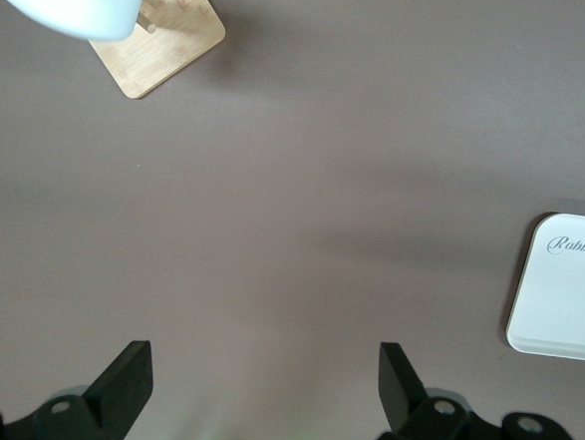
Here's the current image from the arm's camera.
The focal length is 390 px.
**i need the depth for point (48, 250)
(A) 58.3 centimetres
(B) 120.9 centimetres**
(A) 58.3 centimetres

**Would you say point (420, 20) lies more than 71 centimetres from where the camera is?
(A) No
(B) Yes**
(A) No

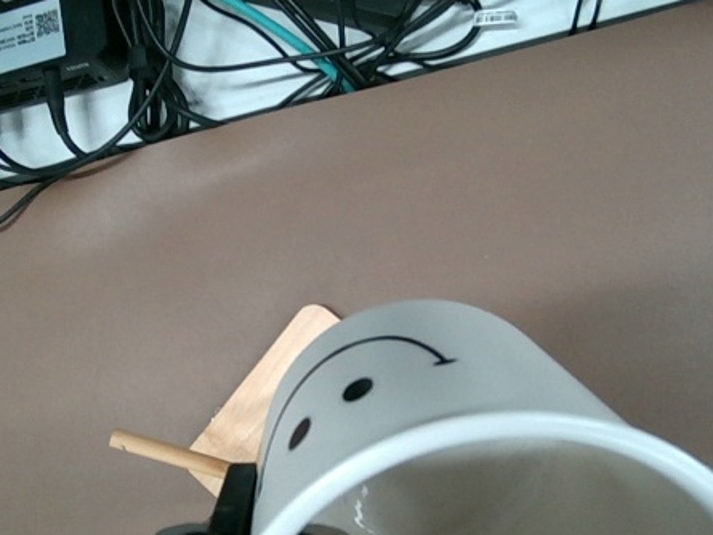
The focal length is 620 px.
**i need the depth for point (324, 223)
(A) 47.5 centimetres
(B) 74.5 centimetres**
(A) 47.5 centimetres

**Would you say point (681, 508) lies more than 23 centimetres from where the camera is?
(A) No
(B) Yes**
(A) No

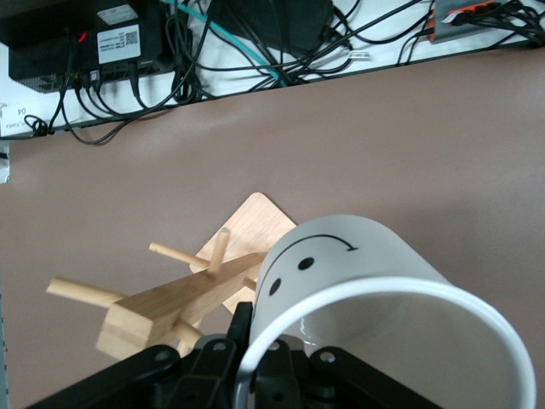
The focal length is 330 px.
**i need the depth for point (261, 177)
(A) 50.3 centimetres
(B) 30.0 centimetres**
(A) 50.3 centimetres

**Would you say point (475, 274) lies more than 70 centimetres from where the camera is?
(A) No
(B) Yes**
(A) No

